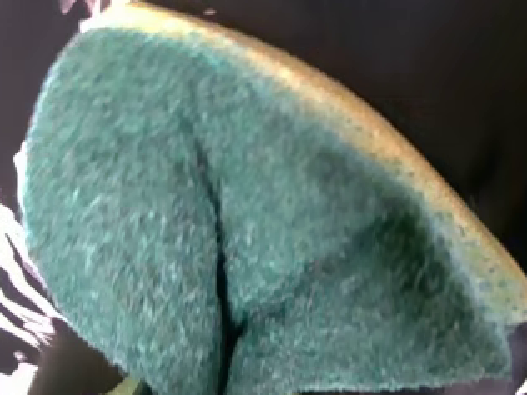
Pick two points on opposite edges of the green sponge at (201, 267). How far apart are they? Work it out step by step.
Real span ≈ 5.8 cm
Opposite edges: (95, 345), (392, 129)
Span in the image = sqrt((392 - 95)^2 + (345 - 129)^2) = 367 px
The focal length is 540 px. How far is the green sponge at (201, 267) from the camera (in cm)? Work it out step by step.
Distance from the camera = focal length * real span / span in the image = 540 * 5.8 / 367 = 8.5 cm
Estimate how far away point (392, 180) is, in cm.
7.9
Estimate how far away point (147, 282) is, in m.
0.083
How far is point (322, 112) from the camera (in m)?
0.078
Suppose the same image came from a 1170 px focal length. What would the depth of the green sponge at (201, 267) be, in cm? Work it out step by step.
Distance from the camera = focal length * real span / span in the image = 1170 * 5.8 / 367 = 18.5 cm
